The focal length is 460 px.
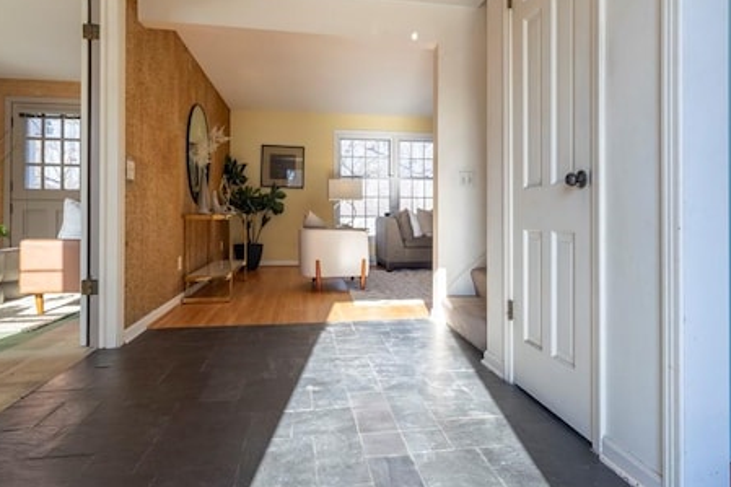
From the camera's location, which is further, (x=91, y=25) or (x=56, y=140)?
(x=56, y=140)

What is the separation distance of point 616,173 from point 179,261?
3730 mm

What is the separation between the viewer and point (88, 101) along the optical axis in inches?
104

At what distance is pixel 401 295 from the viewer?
14.5ft

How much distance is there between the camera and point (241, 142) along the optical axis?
7126 mm

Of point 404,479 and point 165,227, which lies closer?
point 404,479

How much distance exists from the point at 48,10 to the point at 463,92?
351 cm

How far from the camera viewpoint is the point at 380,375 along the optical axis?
2.20m

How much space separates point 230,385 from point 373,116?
606 centimetres

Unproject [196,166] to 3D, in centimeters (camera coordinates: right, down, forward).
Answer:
(-171, -77, 466)

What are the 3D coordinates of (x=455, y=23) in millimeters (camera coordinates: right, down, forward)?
(672, -1650, 3473)

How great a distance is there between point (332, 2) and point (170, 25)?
1.15 metres

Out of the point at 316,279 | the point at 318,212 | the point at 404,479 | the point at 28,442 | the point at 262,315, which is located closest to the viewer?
the point at 404,479

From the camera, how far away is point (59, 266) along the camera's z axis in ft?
12.1

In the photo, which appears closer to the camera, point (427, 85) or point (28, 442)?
point (28, 442)

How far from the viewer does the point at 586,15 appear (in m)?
1.52

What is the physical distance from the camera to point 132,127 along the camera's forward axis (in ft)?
9.65

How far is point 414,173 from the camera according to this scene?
7739 mm

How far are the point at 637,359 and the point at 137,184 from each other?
296 centimetres

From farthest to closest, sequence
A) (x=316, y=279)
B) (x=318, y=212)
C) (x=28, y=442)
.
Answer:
(x=318, y=212) → (x=316, y=279) → (x=28, y=442)

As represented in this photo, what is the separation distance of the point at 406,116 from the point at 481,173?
4366mm

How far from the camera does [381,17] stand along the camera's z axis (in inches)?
133

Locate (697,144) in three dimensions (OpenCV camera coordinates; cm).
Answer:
(81, -24, 112)
